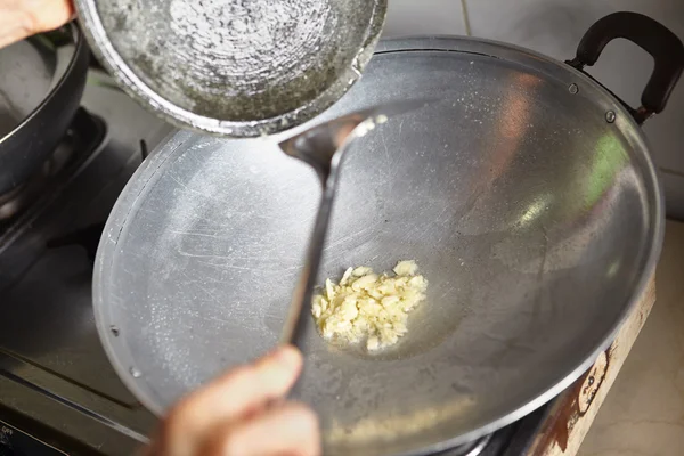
How much does the chopped garlic pile measure along its longest side?
A: 0.083 m
B: 0.049 m
A
What distance separates the metal spatula at pixel 327,168 from the chopped garlic pile at pixel 369,304?
A: 0.102 m
B: 0.046 m
A
Find the distance between the metal spatula and the camera.
A: 1.530 m
B: 0.418 m
C: 0.219 m
D: 0.800 m
D
